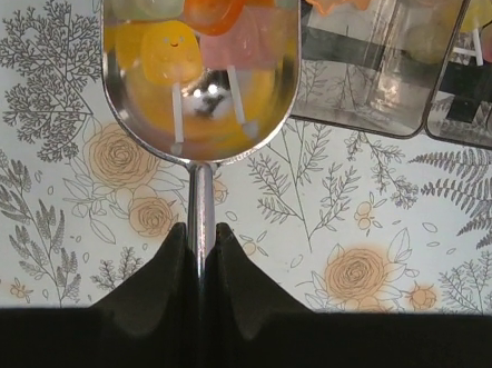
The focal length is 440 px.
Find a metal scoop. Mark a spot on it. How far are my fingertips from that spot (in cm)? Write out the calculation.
Where the fingertips would meet: pixel (203, 231), depth ≈ 14.9 cm
Metal scoop: pixel (200, 41), depth ≈ 12.4 cm
Forward = object depth − fingertip depth = 12.4 − 14.9 = -2.5 cm
Right of the fingertips ≈ 0.0 cm
Down from the fingertips ≈ -5.7 cm
Straight-line distance = √(forward² + right² + down²) = √((-2.5)² + 0.0² + (-5.7)²) = 6.2 cm
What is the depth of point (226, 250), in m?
0.114
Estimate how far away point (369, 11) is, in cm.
23.6
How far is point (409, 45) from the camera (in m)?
0.244
